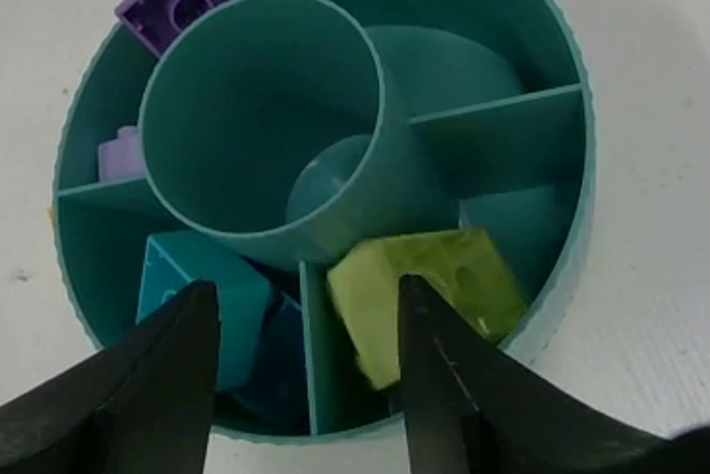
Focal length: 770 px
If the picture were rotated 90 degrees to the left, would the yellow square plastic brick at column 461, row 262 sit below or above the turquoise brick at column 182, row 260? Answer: above
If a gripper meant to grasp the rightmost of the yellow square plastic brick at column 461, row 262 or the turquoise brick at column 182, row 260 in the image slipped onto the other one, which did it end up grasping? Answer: the turquoise brick
